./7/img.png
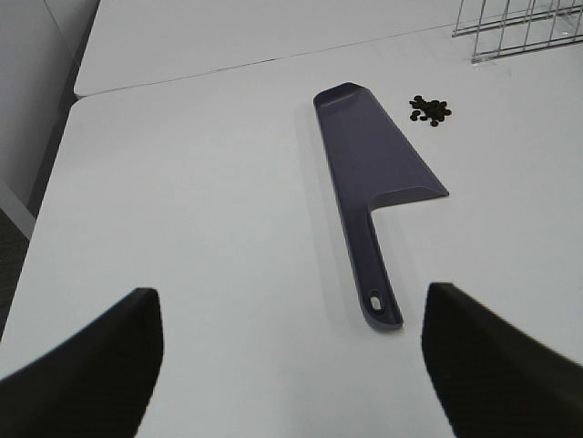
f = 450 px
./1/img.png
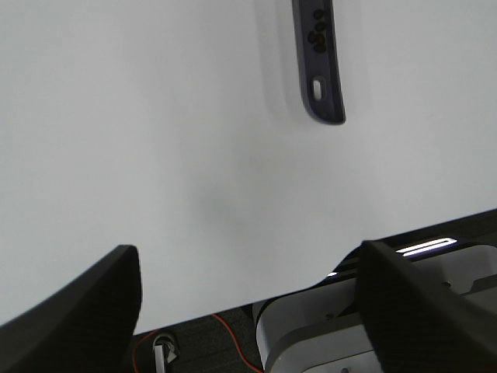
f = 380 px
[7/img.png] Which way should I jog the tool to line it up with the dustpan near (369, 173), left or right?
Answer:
Right
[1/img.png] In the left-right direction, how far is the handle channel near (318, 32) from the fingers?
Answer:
Right 2.4 inches
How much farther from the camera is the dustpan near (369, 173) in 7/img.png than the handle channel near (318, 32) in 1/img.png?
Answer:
6.9 inches
